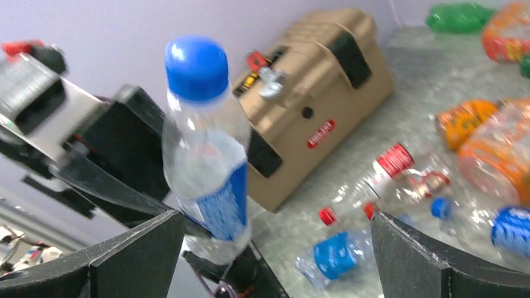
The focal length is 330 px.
(1) Is the gripper located right or left of the red cap at 327,215 in the camera view?
Solution: left
(2) Are the robot's fingers to the left of the bottle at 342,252?
Solution: yes
